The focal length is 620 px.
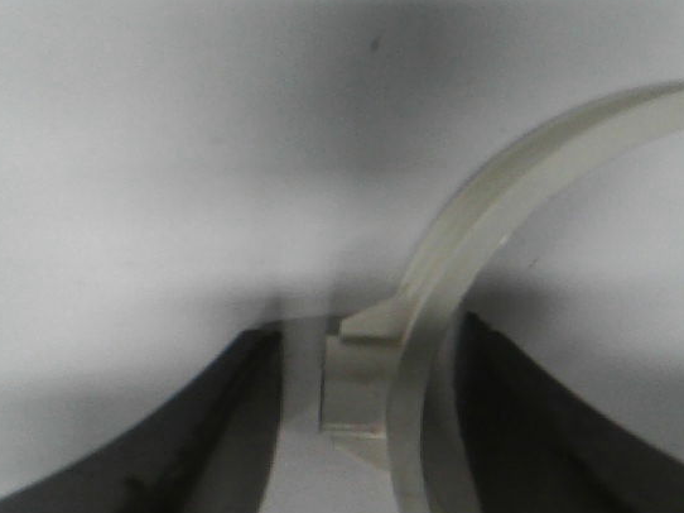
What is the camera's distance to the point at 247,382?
0.101 m

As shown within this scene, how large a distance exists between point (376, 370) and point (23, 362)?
0.229 feet

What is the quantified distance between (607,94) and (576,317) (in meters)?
0.046

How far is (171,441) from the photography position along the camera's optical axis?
0.268ft

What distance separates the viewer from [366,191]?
0.121 meters

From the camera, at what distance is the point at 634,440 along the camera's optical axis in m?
0.082

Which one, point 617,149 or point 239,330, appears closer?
point 617,149

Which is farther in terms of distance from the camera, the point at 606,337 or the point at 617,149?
the point at 606,337

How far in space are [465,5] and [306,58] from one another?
0.103 feet

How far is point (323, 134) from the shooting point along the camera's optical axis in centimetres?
11.9

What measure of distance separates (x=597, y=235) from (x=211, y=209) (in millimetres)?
78

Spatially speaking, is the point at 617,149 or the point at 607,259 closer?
the point at 617,149

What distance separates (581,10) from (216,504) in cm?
10.5

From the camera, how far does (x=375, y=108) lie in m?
0.118

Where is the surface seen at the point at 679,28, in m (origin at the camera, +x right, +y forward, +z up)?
(0.065, 0.115, 0.044)

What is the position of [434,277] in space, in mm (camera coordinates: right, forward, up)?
(17, 110, -4)

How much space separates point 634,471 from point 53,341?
106mm

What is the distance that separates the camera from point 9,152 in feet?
0.384

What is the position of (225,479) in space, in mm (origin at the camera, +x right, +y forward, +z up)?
(-17, 91, -32)

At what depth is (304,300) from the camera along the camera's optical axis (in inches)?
4.97

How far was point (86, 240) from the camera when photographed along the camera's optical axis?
0.399 ft
